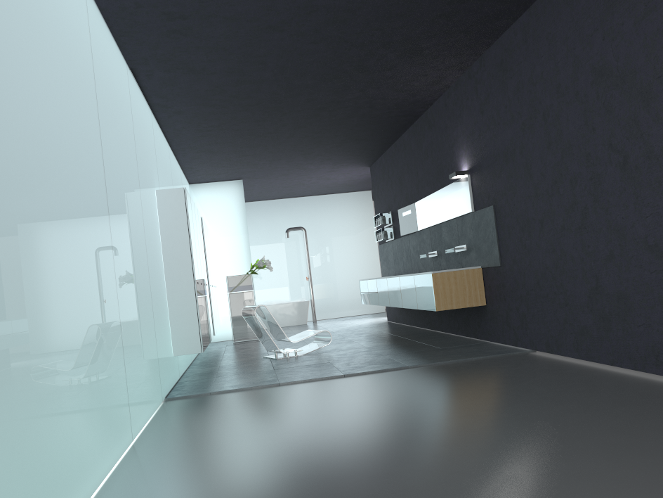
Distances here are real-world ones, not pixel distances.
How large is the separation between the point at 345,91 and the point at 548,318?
14.0 ft

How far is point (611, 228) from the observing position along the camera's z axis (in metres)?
5.73

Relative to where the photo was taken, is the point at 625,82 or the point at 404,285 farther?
the point at 404,285

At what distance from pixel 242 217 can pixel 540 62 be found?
9291mm

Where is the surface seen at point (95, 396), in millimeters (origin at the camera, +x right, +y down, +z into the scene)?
(-1527, 953, 3979)

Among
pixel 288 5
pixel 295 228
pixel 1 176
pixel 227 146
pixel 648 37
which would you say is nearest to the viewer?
pixel 1 176

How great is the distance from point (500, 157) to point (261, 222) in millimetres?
11613

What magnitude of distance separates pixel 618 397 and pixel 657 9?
2974mm

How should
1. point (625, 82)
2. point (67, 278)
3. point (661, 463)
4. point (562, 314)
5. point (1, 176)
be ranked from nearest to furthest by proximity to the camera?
point (1, 176) < point (661, 463) < point (67, 278) < point (625, 82) < point (562, 314)

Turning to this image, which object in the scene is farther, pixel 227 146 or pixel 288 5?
pixel 227 146

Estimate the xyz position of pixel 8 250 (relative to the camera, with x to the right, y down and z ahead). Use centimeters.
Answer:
(-145, 1, 277)

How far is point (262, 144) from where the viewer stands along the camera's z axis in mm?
11644

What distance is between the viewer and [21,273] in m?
2.90

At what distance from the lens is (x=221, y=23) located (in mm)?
6296

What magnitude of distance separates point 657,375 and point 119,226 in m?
4.85

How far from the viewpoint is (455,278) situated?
8.78 m

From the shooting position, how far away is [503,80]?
761 centimetres

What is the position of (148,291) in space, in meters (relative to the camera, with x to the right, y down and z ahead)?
(-1.98, 0.46, 6.68)

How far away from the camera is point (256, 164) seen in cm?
1338

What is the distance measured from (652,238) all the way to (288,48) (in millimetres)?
4310

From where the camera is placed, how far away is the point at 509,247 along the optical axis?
7.90 metres

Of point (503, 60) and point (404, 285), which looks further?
point (404, 285)

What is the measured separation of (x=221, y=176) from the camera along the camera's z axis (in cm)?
1426
